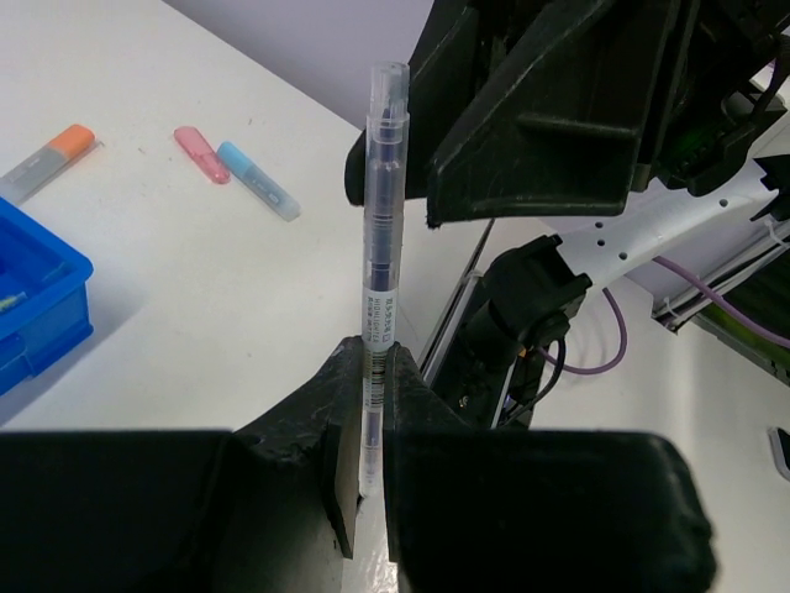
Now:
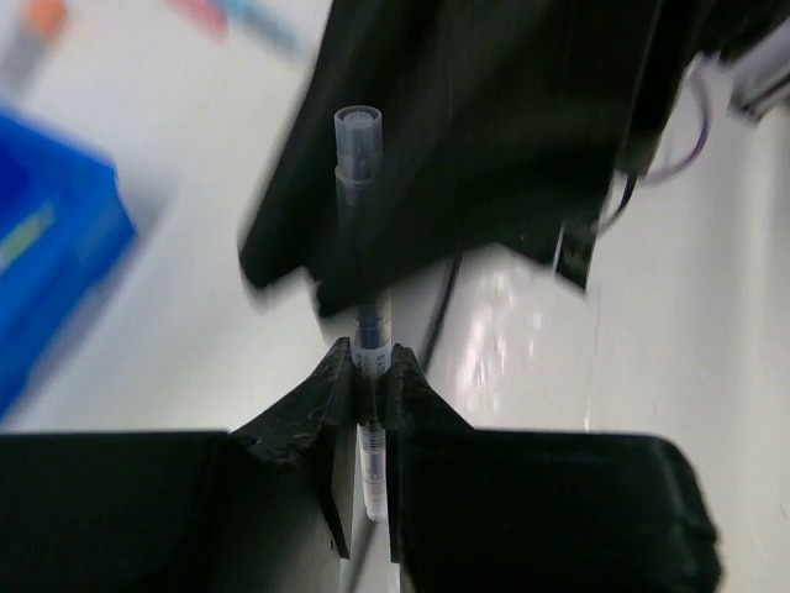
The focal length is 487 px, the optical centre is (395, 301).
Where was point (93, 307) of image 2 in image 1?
[19, 400]
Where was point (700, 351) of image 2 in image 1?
hidden
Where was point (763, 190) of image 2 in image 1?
[686, 389]
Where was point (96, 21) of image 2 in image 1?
[116, 158]
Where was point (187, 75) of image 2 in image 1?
[181, 211]
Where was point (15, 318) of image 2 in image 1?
out of view
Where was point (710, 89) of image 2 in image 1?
[636, 297]
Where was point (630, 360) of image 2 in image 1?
hidden
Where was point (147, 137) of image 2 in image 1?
[129, 254]
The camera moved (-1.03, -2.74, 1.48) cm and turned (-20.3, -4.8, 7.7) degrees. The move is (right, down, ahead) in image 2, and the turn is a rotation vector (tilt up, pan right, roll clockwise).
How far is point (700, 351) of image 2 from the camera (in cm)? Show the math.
In image 1: hidden, so can't triangulate
Estimated depth ≈ 48.7 cm
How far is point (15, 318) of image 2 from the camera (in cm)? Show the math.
In image 1: out of view, so can't triangulate
Estimated depth ≈ 26.6 cm
